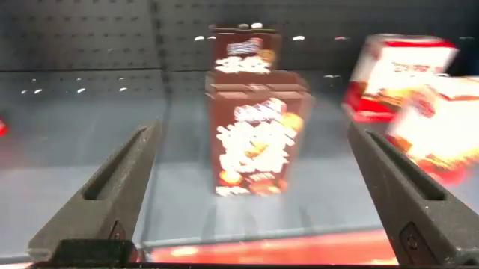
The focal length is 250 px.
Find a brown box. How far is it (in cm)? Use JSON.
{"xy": [260, 103], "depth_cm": 22.5}
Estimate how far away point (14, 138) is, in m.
0.382
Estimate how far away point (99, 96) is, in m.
0.476
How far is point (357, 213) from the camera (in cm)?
30.4
